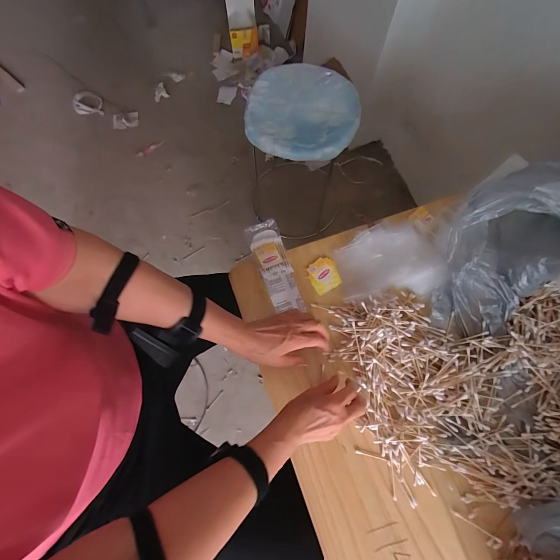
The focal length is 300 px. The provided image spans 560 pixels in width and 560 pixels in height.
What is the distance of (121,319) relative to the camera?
0.353 m

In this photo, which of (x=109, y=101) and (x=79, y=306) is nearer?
(x=79, y=306)

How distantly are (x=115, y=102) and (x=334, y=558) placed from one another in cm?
163.0

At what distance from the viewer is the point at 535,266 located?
0.431m

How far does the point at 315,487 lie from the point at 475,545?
23.7cm

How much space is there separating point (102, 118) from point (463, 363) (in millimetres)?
1538

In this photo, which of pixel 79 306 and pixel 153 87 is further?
pixel 153 87

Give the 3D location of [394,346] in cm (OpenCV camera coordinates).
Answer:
(18.8, 11.1, 48.6)

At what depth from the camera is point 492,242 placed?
0.513m

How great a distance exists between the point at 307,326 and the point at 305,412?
0.395 ft

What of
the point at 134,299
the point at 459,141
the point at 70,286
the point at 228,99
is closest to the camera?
the point at 70,286

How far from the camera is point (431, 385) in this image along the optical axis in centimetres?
46.3

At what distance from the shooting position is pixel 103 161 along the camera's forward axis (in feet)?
3.955

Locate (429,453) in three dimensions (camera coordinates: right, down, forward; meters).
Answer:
(0.229, 0.267, 0.451)

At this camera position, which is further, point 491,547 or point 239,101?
point 239,101

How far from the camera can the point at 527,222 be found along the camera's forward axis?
46.9cm

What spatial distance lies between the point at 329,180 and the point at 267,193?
0.245 meters

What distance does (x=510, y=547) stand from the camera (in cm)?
41.3

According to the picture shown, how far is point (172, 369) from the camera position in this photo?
50.7 cm

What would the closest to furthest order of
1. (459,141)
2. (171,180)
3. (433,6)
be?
(433,6), (459,141), (171,180)

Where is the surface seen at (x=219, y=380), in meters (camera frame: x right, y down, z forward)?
(-0.194, 0.323, 0.949)

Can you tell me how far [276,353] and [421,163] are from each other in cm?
103.8

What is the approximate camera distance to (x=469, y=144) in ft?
3.333
